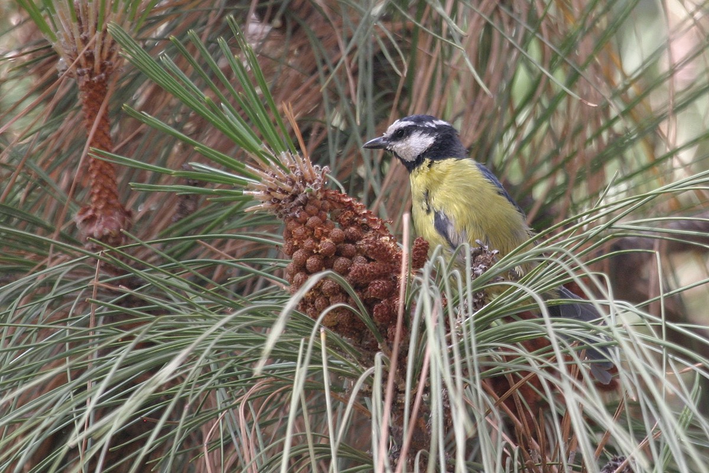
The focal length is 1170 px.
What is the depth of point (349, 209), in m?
0.26
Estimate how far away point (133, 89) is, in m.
0.33
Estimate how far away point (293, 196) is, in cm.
25.6
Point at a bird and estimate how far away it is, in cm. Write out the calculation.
Location: (469, 206)
Endpoints: (393, 123), (612, 368)
Size in pixels = √((612 − 393)² + (368 − 123)²) = 329 px
Actual size ≈ 10.5 cm
Depth = focal length × actual size / size in pixels = 1170 × 10.5 / 329 = 37.3 cm
